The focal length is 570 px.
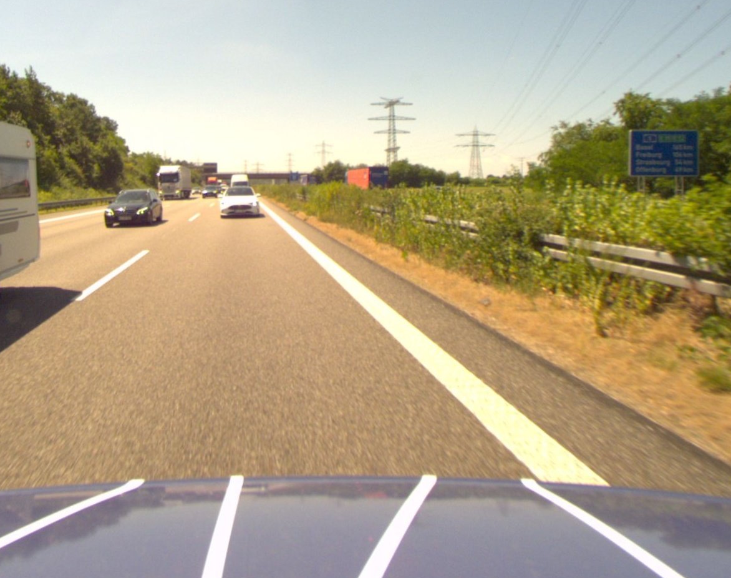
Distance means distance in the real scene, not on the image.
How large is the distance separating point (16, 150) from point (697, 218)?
816cm

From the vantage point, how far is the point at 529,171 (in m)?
57.5

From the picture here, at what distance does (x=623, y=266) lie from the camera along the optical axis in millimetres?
6713

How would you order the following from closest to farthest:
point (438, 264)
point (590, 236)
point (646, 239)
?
point (646, 239), point (590, 236), point (438, 264)

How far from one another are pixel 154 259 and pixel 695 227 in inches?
388

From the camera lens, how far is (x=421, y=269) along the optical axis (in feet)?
35.3

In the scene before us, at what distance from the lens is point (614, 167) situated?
144 ft

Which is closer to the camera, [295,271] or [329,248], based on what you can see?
[295,271]

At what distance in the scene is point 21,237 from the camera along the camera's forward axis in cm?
741

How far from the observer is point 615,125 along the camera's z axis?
5395 cm

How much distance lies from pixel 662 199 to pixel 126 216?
30693mm

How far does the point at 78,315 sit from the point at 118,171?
71.4m

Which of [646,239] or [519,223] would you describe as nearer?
[646,239]

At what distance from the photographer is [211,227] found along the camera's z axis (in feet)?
67.9

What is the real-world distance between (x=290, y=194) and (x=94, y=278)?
3000cm

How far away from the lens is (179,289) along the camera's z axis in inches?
344

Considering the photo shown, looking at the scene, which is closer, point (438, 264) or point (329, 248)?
point (438, 264)

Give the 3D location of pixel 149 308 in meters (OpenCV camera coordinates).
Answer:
(-2.98, 0.29, 7.41)

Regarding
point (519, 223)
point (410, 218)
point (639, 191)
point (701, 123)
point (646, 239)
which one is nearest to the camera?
point (646, 239)

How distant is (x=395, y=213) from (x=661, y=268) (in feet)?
29.4

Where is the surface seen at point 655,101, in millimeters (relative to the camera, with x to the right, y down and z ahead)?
(20822, -14403, 46902)

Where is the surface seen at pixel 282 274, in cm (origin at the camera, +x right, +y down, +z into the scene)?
(-158, -26, 1026)

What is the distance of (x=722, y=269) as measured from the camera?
5586 mm
